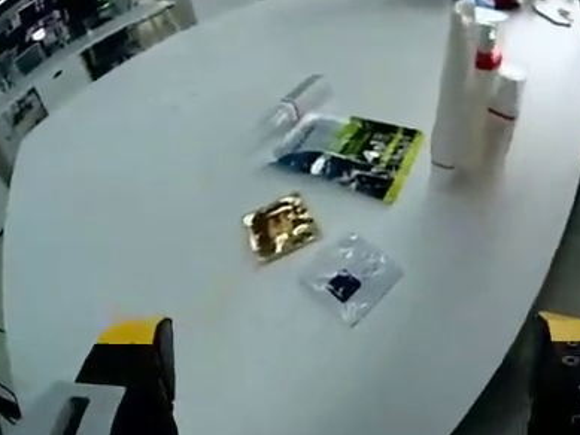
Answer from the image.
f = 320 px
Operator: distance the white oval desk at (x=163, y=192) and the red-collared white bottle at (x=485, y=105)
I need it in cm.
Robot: 37.4
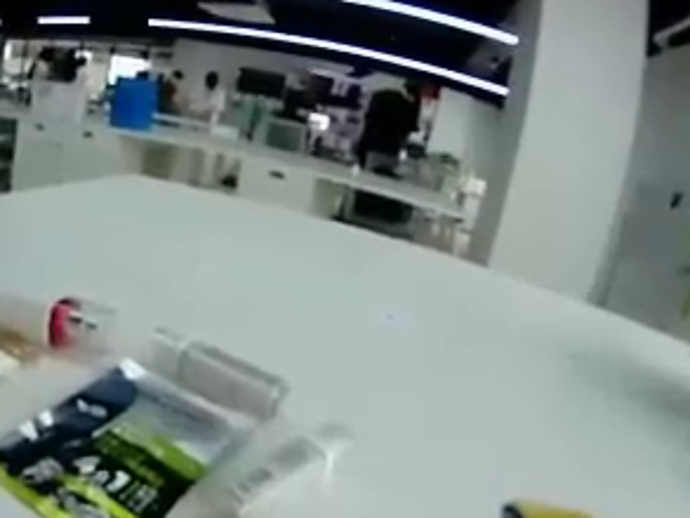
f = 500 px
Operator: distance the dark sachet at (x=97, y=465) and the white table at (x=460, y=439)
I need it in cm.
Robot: 29.0
